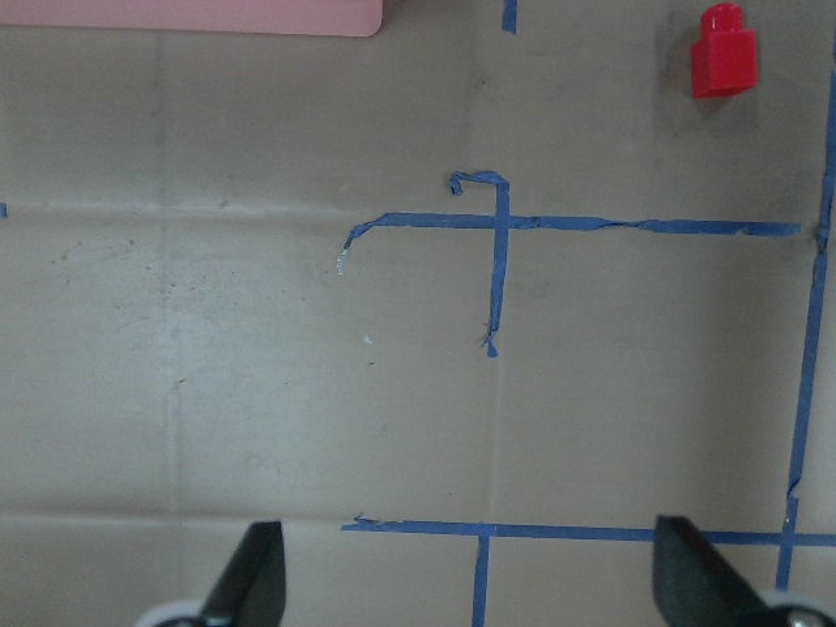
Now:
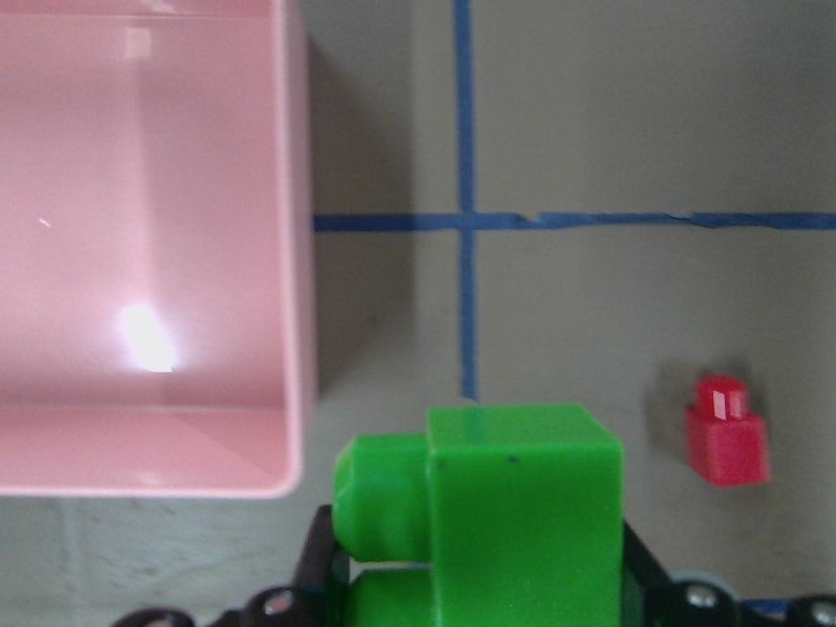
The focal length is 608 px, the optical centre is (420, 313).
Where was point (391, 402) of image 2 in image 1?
[445, 31]
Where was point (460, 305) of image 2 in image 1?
out of view
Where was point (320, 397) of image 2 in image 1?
[387, 24]
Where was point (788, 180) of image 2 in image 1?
out of view
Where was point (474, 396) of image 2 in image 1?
[515, 28]
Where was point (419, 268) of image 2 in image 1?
out of view
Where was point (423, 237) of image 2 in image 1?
out of view
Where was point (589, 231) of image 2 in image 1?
out of view
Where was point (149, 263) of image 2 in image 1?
out of view
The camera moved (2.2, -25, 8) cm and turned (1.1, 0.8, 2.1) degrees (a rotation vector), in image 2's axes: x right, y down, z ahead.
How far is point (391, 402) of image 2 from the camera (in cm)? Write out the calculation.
In image 1: (445, 31)
Lens distortion: small
Corrected for the turn = (445, 31) rotated by (-1.1, -0.8, -2.1) degrees = (426, 45)
Shift in y = 45 − 402 = -357 px
Pixels from centre = 45 − 313 = -268 px
Depth = (focal length × move down − pixels from centre × move ahead) ÷ shift = (608 × (-25) − (-268) × 8) ÷ (-357) = (-15200 − (-2144)) ÷ (-357) = -13056 ÷ (-357) = 36.6 cm
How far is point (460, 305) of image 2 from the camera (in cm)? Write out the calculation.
In image 1: out of view, so can't triangulate
Estimated depth ≈ 35.9 cm
